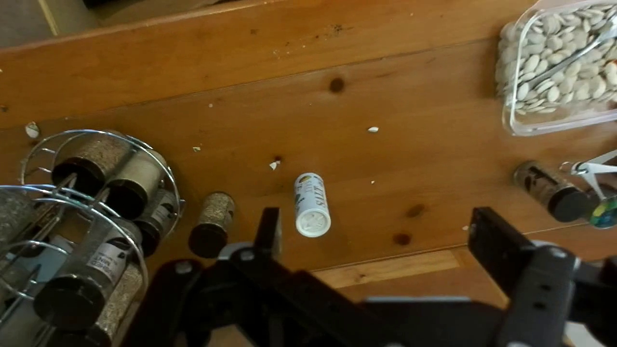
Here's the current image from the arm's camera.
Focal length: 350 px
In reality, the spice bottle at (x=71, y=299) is 4.2 centimeters wide.
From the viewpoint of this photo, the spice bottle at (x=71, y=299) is 25.2 centimeters away.
